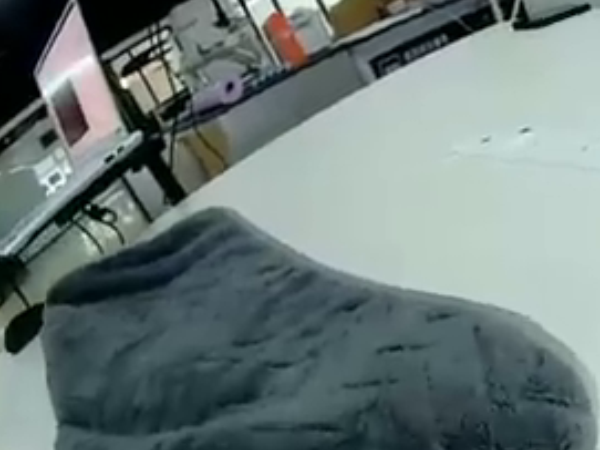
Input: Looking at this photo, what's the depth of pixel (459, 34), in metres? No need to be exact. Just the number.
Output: 2.24
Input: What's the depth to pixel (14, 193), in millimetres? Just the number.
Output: 5662
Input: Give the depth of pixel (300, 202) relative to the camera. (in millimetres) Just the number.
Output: 431
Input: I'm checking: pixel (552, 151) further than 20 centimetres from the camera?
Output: Yes
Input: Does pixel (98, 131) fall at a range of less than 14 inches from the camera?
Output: No
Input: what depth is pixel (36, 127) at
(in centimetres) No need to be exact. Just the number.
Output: 569
